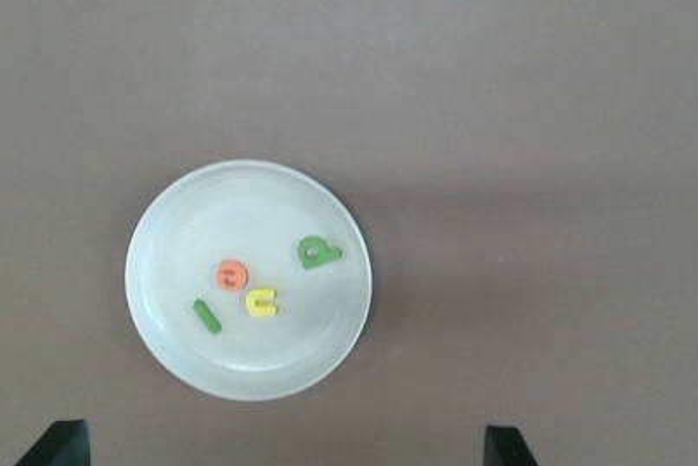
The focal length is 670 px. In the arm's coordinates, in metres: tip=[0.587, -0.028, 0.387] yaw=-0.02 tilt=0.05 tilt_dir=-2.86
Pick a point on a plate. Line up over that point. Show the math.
Plate: pixel (250, 262)
Spot straight below the gripper: (339, 209)
Error right in the picture: about -0.075 m
Error up in the picture: about -0.046 m
Picture right, in the arm's axes = (cos(yaw), sin(yaw)) = (cos(-0.02), sin(-0.02)) = (1.000, -0.020)
Picture up, in the arm's axes = (-sin(yaw), cos(yaw)) = (0.020, 1.000)
Move = error right * picture right + error up * picture up = -0.075 * (1.000, -0.020) + (-0.046) * (0.020, 1.000) = (-0.076, -0.044) m
Target = tip + move = (0.587, -0.028) + (-0.076, -0.044) = (0.511, -0.072) m
Distance to move = sqrt((-0.076)^2 + (-0.044)^2) = 0.088 m
Lined up before moving (within 0.02 m)? 0.088 >= 0.02, so no
